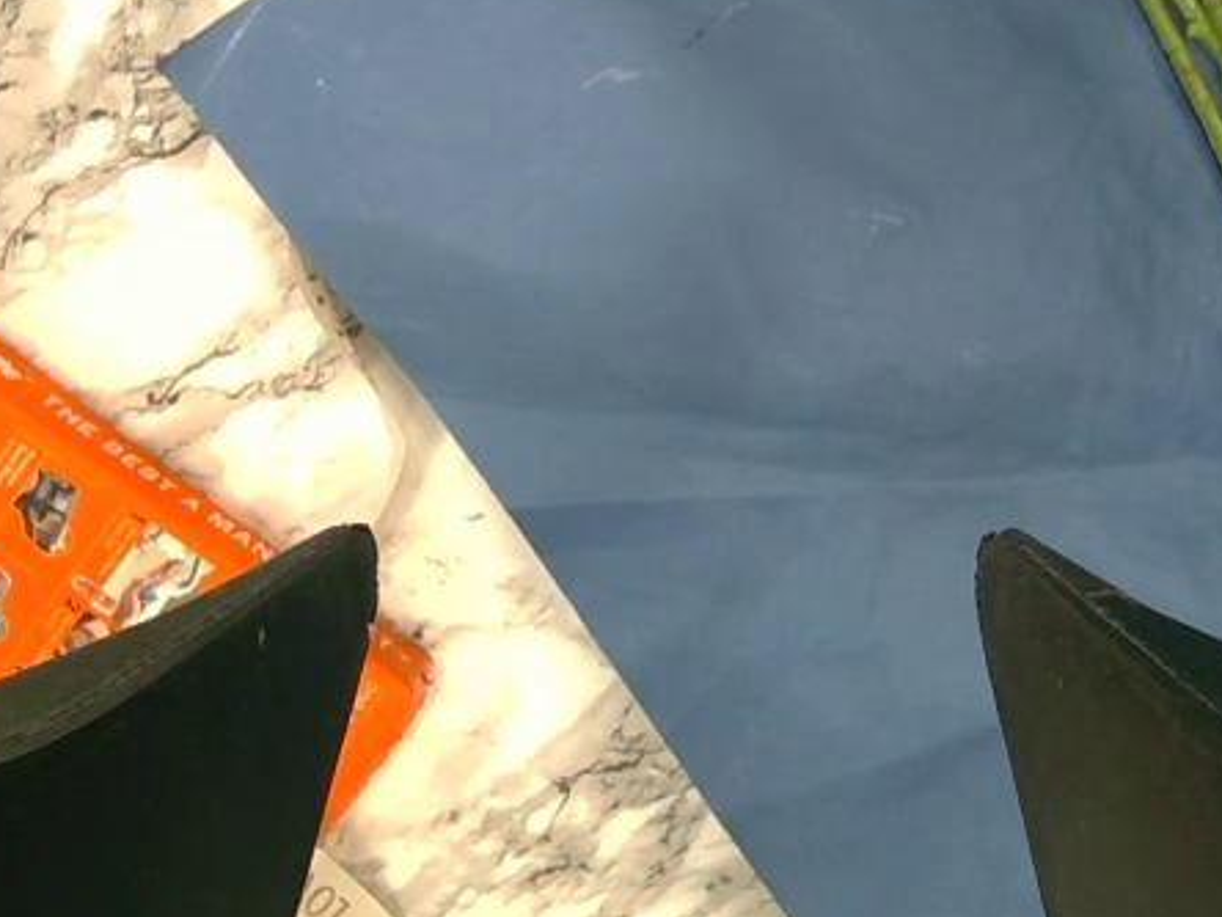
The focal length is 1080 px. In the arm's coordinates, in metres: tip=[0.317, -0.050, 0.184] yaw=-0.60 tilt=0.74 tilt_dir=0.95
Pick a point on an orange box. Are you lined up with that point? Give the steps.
Orange box: pixel (4, 532)
Spot straight below the gripper: (688, 403)
Gap right in the picture ~ -0.187 m
Gap up in the picture ~ -0.032 m
Picture right, in the arm's axes = (cos(yaw), sin(yaw)) = (cos(-0.60), sin(-0.60)) = (0.825, -0.565)
Picture up, in the arm's axes = (-sin(yaw), cos(yaw)) = (0.565, 0.825)
Move = gap right * picture right + gap up * picture up = -0.187 * (0.825, -0.565) + (-0.032) * (0.565, 0.825) = (-0.172, 0.079) m
New position = tip + move = (0.317, -0.050) + (-0.172, 0.079) = (0.145, 0.029) m
Length of the move = sqrt((-0.172)**2 + 0.079**2) = 0.189 m
Lined up (within 0.02 m)? 0.189 >= 0.02, so no
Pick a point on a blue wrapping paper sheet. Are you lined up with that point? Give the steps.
Blue wrapping paper sheet: pixel (738, 139)
Spot straight below the gripper: (688, 403)
Gap right in the picture ~ 0.015 m
Gap up in the picture ~ 0.074 m
Picture right, in the arm's axes = (cos(yaw), sin(yaw)) = (cos(-0.60), sin(-0.60)) = (0.825, -0.565)
Picture up, in the arm's axes = (-sin(yaw), cos(yaw)) = (0.565, 0.825)
Move = gap right * picture right + gap up * picture up = 0.015 * (0.825, -0.565) + 0.074 * (0.565, 0.825) = (0.054, 0.053) m
New position = tip + move = (0.317, -0.050) + (0.054, 0.053) = (0.371, 0.003) m
Length of the move = sqrt(0.054**2 + 0.053**2) = 0.076 m
Lined up (within 0.02 m)? 0.076 >= 0.02, so no
